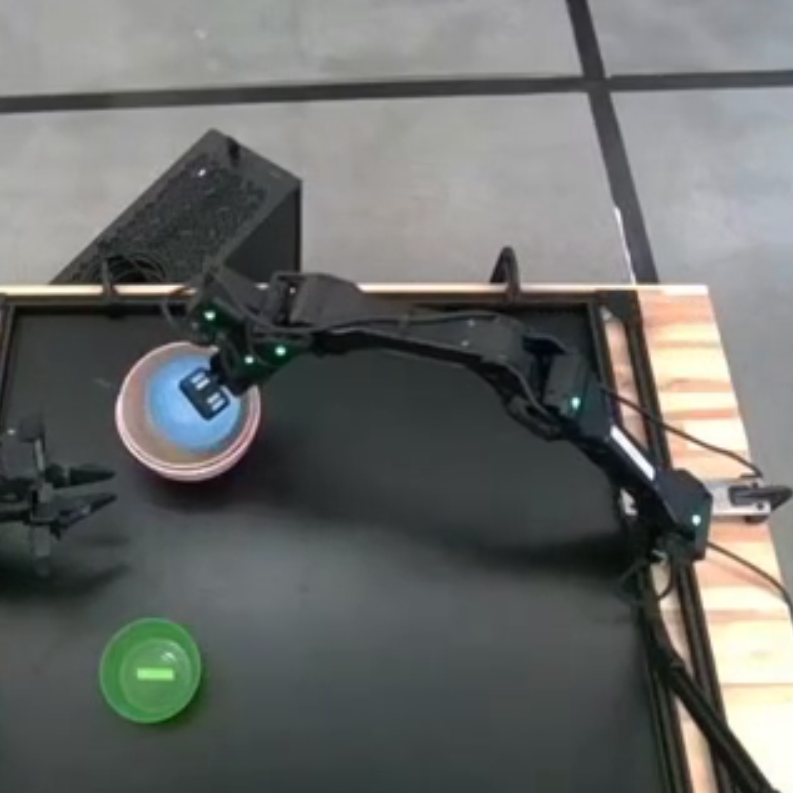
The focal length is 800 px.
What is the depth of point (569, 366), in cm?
78.7
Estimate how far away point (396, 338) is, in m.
0.78
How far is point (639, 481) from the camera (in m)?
0.87
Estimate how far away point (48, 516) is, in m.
0.87
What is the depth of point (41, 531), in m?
0.85
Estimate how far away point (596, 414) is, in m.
0.81
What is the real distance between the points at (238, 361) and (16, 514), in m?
0.30
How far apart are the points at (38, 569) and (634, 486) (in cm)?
65.7
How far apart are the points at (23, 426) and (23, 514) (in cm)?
10.4
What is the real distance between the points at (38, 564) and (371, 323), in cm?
43.0
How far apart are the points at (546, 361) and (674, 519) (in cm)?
26.1
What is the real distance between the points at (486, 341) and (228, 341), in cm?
30.6
